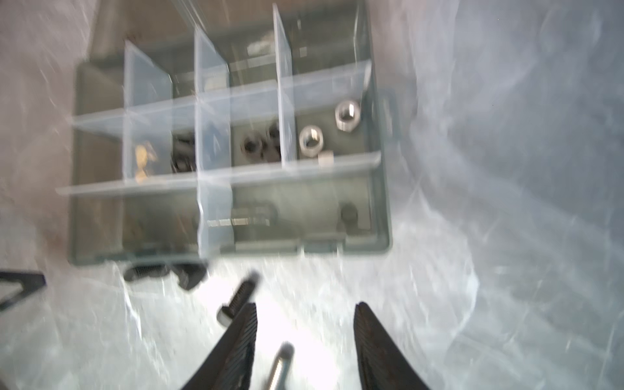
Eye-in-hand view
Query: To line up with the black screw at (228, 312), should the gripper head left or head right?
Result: left
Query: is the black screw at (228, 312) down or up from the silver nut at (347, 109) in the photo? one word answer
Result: down
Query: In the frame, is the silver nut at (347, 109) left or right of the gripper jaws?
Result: right
